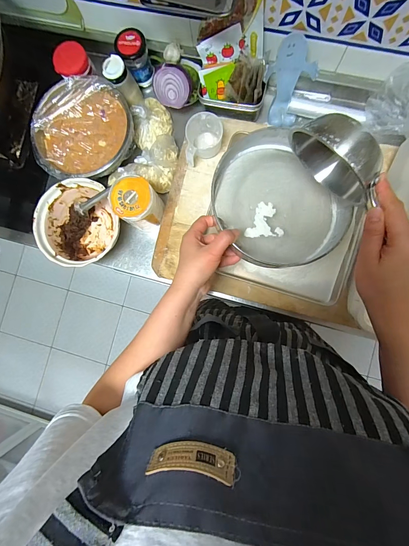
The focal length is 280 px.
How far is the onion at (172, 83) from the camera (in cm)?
57.5
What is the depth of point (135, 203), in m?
0.518
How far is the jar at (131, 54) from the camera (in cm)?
61.2
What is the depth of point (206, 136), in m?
0.534
